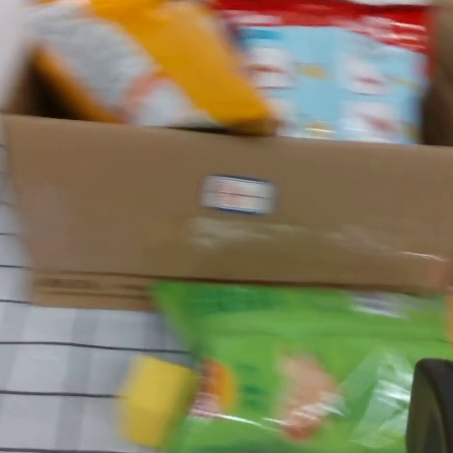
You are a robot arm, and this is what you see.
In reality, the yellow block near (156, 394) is 1.5 inches wide.
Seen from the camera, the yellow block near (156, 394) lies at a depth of 13.6 inches.
